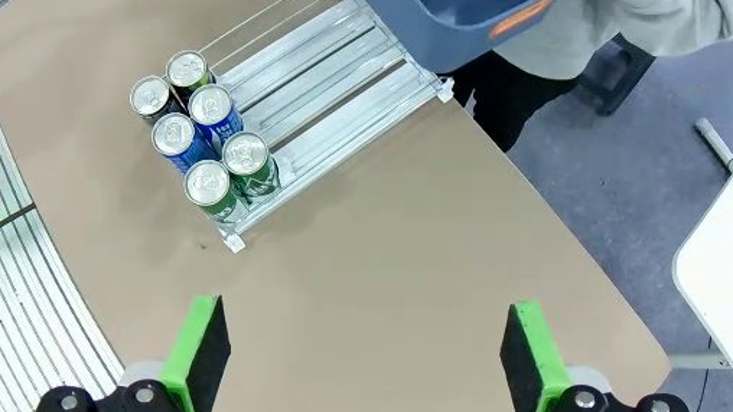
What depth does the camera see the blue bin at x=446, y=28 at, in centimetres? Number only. 46.2
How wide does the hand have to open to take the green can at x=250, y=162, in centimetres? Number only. 5.0
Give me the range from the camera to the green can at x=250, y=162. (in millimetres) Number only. 561
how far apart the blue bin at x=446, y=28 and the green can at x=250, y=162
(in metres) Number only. 0.254
